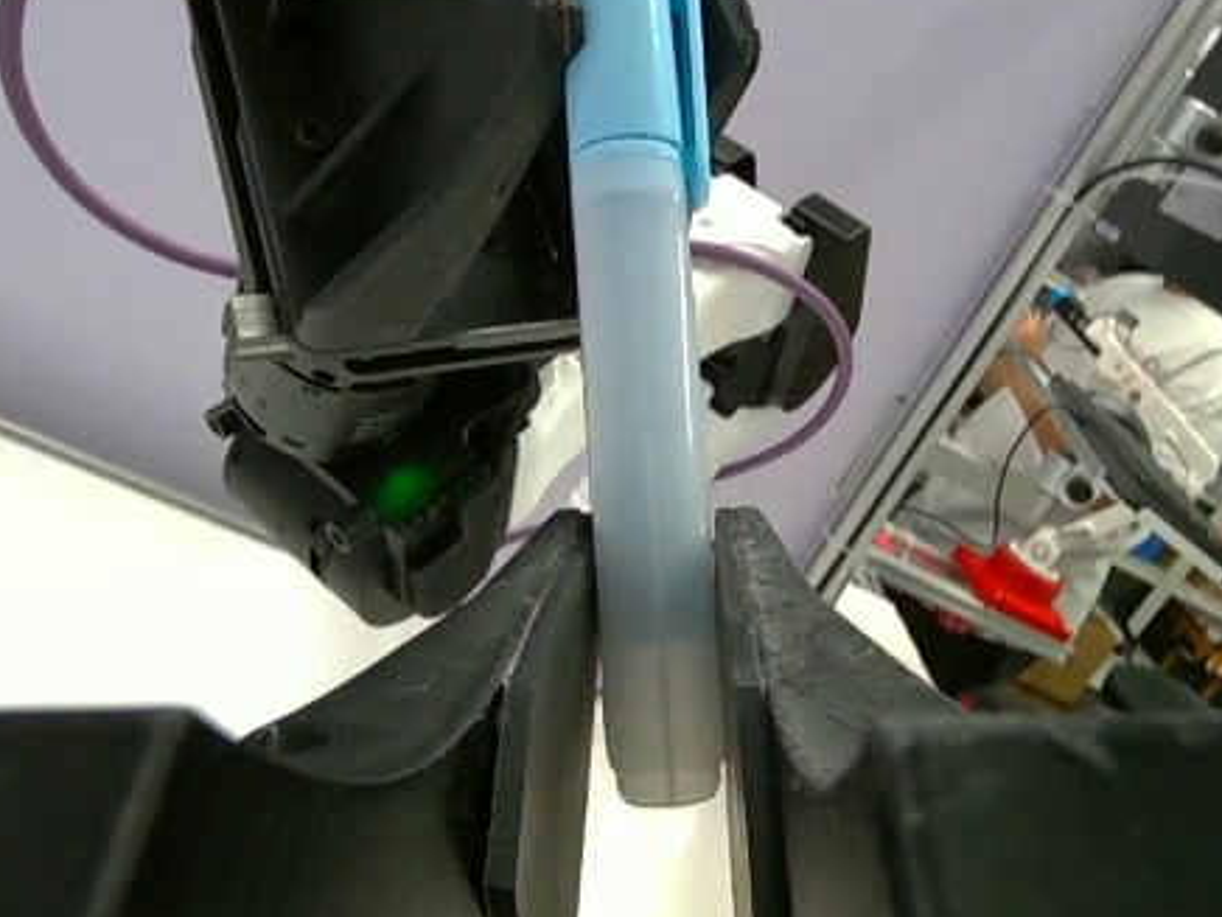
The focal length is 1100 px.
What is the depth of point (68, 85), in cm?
74.6
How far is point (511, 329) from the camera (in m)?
0.21
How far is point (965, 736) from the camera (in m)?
0.04
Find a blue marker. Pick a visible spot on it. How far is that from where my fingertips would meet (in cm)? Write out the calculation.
Where the fingertips would meet: pixel (657, 522), depth ≈ 14.9 cm
Blue marker: pixel (640, 133), depth ≈ 13.5 cm
Forward = object depth − fingertip depth = 13.5 − 14.9 = -1.4 cm
Right of the fingertips ≈ -0.2 cm
Down from the fingertips ≈ -4.9 cm
Total distance = √(forward² + right² + down²) = √((-1.4)² + (-0.2)² + (-4.9)²) = 5.1 cm
